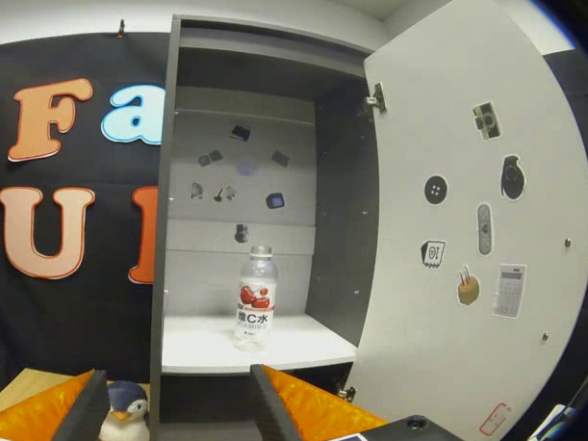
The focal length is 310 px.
1. In three-dimensional space, how far apart are the spot at 323,272 and the open grey cabinet at 165,220 in millimeters? A rough figure will do. Just the number.
432
2. Need the closer of the open grey cabinet at 165,220 and the spot at 323,272 to the camera.
open grey cabinet at 165,220
3. How far does the small penguin plush at 126,424 lie from the point of view of this shot in millimeters? A rough figure will do. Just the number.
413
4. Give me the range from the camera to the spot at 64,29. (Unit: millimeters) A rough figure will do. Just the number.
699
5. Tell me how far into the scene the spot at 327,438 sits, measured from the camera. (Unit: millimeters) A rough figure will do. Just the number.
84
6. Has the spot at 309,61 got more than 1000 mm of space between it and the camera? (Y/N)
N
7. Is the distance from the camera to the spot at 108,14 greater than the distance to the spot at 347,257? (Y/N)
Y
